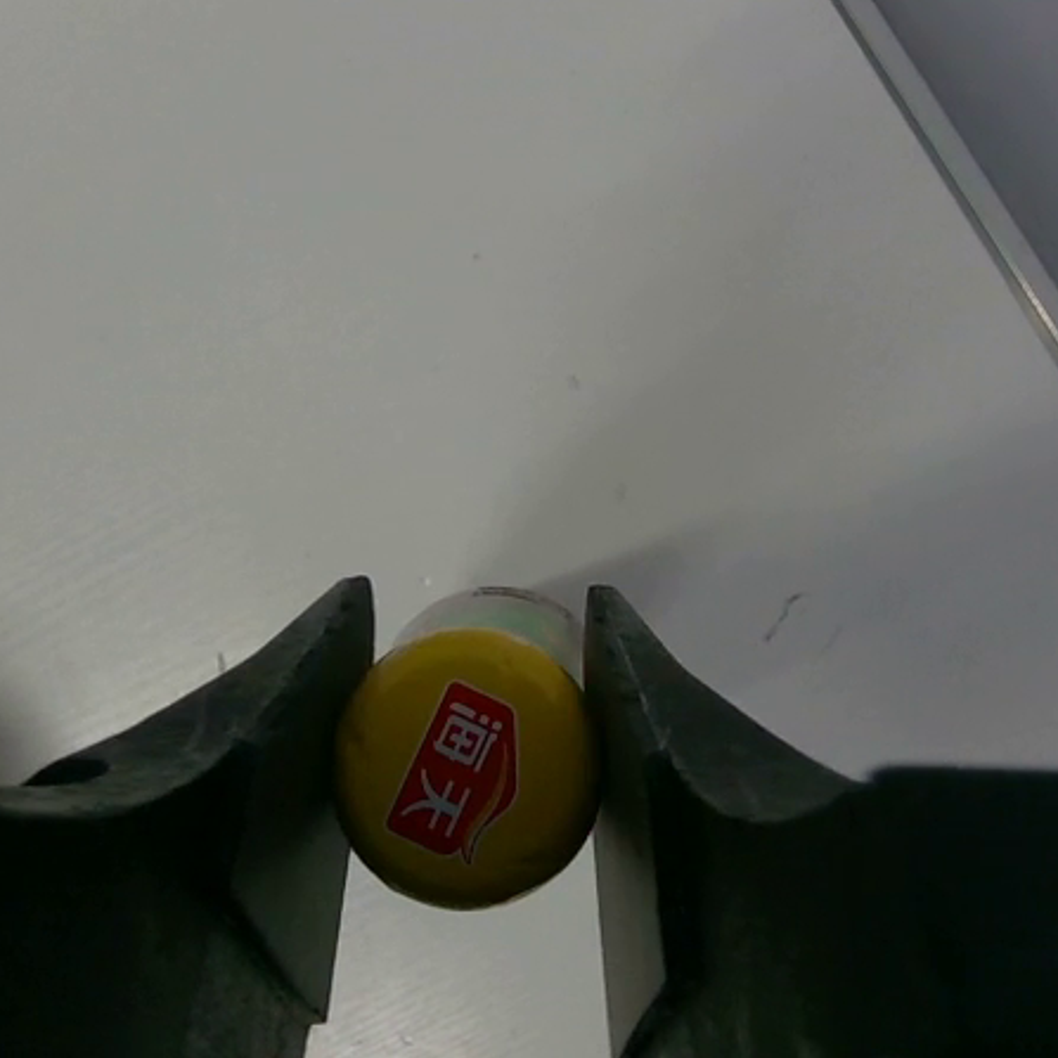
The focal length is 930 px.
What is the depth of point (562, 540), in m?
0.30
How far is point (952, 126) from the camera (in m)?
0.33
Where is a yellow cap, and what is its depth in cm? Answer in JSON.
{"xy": [462, 744], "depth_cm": 10.9}
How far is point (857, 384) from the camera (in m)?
0.31
